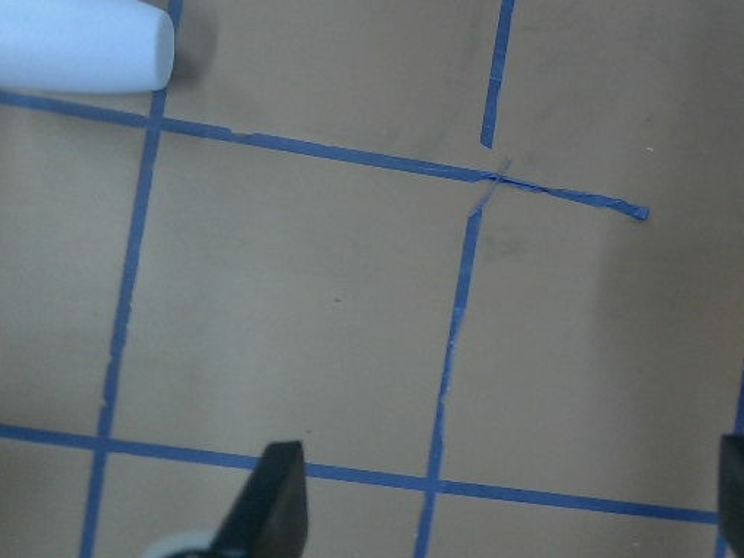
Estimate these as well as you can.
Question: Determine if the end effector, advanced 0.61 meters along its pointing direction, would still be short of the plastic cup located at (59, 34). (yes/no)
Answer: no

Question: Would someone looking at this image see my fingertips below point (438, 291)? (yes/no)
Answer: yes

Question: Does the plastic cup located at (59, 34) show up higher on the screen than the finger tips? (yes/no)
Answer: yes

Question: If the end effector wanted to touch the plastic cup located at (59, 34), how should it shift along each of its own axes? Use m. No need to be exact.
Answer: left by 0.27 meters, up by 0.14 meters, forward by 0.28 meters

